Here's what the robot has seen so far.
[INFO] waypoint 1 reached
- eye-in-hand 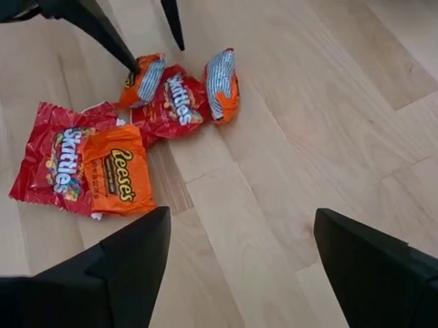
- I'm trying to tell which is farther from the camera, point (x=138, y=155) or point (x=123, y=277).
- point (x=138, y=155)
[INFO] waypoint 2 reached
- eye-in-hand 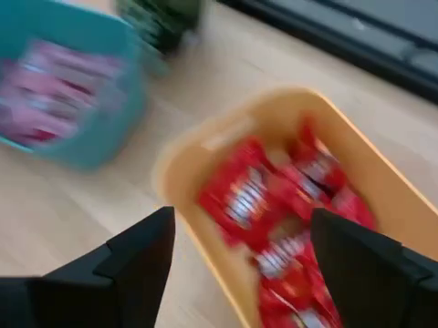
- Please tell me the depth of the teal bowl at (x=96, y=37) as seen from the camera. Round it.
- 30 cm
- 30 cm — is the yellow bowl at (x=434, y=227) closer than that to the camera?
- yes
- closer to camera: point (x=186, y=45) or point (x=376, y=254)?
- point (x=376, y=254)
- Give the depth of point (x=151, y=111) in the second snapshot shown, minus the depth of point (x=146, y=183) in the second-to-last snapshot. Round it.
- 10 cm
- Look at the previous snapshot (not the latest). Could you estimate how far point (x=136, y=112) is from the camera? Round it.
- 25 cm
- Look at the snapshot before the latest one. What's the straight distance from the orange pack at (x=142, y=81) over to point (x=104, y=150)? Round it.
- 7 cm
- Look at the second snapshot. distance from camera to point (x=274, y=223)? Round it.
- 24 cm
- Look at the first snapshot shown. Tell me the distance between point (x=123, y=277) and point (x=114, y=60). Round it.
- 27 cm
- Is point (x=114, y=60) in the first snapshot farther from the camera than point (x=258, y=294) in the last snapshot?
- yes
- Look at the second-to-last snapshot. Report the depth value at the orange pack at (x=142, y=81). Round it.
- 25 cm
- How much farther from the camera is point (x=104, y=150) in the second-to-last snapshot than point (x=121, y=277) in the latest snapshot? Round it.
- 17 cm
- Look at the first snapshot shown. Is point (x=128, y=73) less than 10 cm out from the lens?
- no
